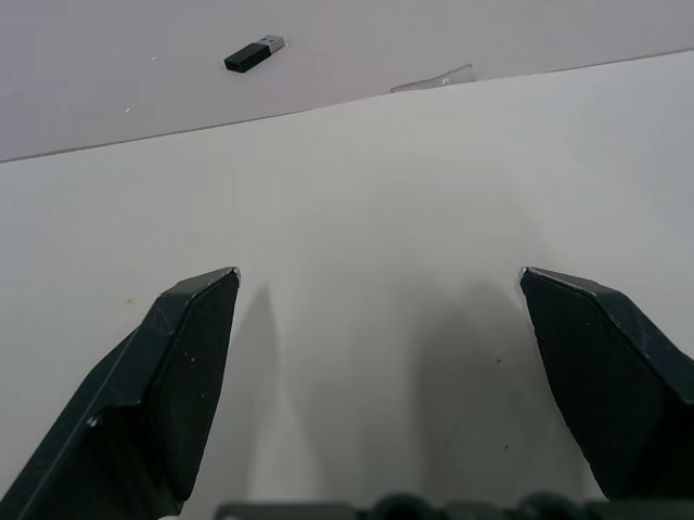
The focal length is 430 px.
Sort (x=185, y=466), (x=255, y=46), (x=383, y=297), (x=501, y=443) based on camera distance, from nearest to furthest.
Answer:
(x=185, y=466)
(x=501, y=443)
(x=383, y=297)
(x=255, y=46)

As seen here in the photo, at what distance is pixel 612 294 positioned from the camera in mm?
74

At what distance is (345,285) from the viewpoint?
4.69 inches

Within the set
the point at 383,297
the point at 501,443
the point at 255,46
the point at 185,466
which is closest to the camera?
the point at 185,466

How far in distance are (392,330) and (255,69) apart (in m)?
0.177

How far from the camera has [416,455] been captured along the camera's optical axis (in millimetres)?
90

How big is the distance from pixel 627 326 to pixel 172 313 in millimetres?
73

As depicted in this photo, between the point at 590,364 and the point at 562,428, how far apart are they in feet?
0.074

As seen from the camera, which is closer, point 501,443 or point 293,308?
point 501,443

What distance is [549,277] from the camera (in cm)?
8.7

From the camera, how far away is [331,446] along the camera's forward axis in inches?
3.62

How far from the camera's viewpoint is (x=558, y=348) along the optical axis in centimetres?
8.2

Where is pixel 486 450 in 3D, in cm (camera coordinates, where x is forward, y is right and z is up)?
(8.8, 2.9, -3.9)

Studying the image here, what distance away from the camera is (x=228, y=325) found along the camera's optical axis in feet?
0.301

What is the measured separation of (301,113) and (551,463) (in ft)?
0.482

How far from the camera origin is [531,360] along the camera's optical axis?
99 mm

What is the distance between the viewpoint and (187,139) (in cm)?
17.1

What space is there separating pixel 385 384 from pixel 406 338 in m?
0.013

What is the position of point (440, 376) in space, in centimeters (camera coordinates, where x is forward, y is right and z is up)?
(9.9, 2.2, -2.7)

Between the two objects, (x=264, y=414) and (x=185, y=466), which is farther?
(x=264, y=414)

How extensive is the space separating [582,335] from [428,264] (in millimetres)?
50

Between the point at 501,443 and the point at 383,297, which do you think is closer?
the point at 501,443

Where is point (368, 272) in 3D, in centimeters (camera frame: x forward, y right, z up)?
(12.1, 0.6, -0.3)
